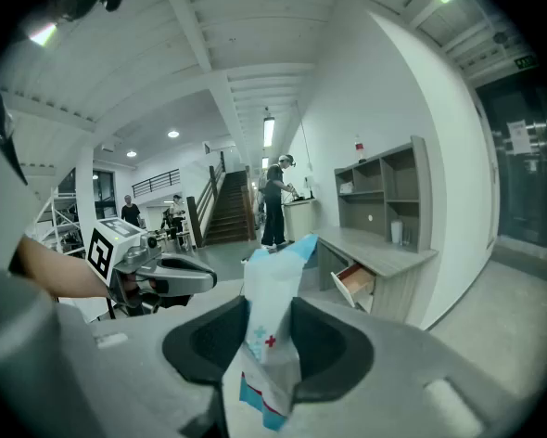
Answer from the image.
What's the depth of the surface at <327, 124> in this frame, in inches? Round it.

58 inches

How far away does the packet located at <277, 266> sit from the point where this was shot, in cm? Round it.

9 centimeters

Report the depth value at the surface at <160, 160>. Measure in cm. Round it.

362 centimeters

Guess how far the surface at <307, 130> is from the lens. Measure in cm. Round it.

209 centimeters

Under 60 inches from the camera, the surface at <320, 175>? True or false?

false

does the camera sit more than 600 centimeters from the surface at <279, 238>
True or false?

false

